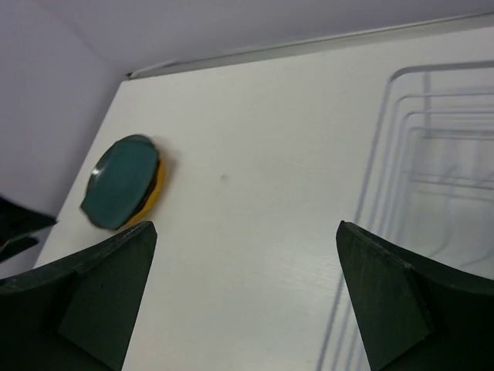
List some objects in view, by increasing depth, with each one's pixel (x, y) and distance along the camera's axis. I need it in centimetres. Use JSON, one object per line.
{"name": "white wire dish rack", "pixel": [428, 190], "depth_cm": 36.2}
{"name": "yellow bowl", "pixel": [153, 197], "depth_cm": 57.6}

